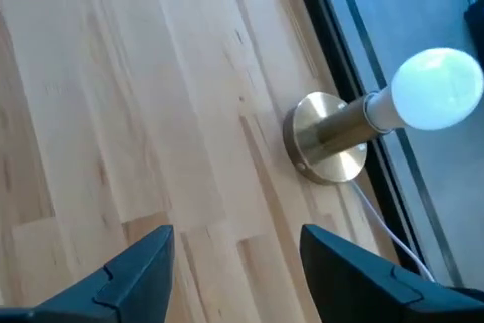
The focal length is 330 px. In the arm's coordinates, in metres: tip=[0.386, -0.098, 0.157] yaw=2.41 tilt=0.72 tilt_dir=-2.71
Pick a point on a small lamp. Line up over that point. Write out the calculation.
Small lamp: pixel (427, 90)
Going straight down, the gripper lands at: (156, 259)
Offset right in the image ≈ 0.165 m
Offset up in the image ≈ 0.114 m
Image right, in the arm's axes = (cos(yaw), sin(yaw)) = (cos(2.41), sin(2.41)) = (-0.744, 0.668)
Image up, in the arm's axes = (-sin(yaw), cos(yaw)) = (-0.668, -0.744)
Move = offset right · image right + offset up · image up = 0.165 · (-0.744, 0.668) + 0.114 · (-0.668, -0.744) = (-0.199, 0.025) m
New position = tip + move = (0.386, -0.098) + (-0.199, 0.025) = (0.187, -0.073) m
Distance to move = √((-0.199)² + 0.025²) = 0.201 m
Already lined up (within 0.02 m)? 0.201 ≥ 0.02, so no
